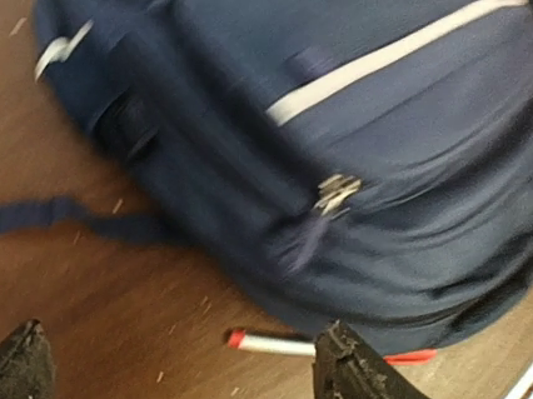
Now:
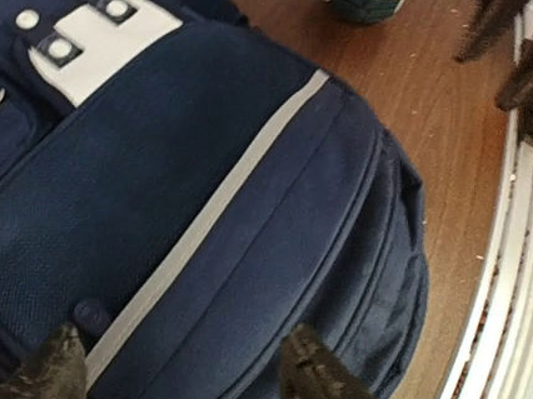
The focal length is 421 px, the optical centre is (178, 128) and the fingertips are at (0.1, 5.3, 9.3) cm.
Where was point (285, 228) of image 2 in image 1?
[478, 73]
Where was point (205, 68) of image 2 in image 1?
out of view
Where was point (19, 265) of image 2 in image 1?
[243, 15]
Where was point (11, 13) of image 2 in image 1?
out of view
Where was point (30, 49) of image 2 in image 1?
out of view
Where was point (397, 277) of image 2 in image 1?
out of view
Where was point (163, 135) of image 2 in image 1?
out of view
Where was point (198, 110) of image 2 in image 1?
out of view
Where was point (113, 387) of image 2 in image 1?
[323, 118]
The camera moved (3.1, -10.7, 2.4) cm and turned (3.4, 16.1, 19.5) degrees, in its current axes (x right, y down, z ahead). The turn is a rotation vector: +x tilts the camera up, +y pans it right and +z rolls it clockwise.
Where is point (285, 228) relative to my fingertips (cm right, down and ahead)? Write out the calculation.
Match in image 1: (478, 73)
Lens distortion: too large to triangulate
Depth by eye ≈ 18.7 cm
Right of the camera ≈ 4.9 cm
Down from the camera ≈ 4.6 cm
From the fingertips = (right, down, depth) - fingertips = (4.9, 4.6, 18.7) - (0.1, 5.3, 9.3) = (4.8, -0.7, 9.4) cm
Between the fingers? no
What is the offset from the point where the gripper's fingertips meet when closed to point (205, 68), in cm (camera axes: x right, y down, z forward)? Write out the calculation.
Match in image 1: out of view, so can't triangulate
Depth by eye ≈ 25.7 cm
Right of the camera = (x - centre x) * depth / focal length = (205 - 178) * 25.7 / 421 = 1.6 cm
Down from the camera = (y - centre y) * depth / focal length = (68 - 128) * 25.7 / 421 = -3.7 cm
From the fingertips = (right, down, depth) - fingertips = (1.6, -3.7, 25.7) - (0.1, 5.3, 9.3) = (1.5, -9.0, 16.4) cm
Between the fingers? no
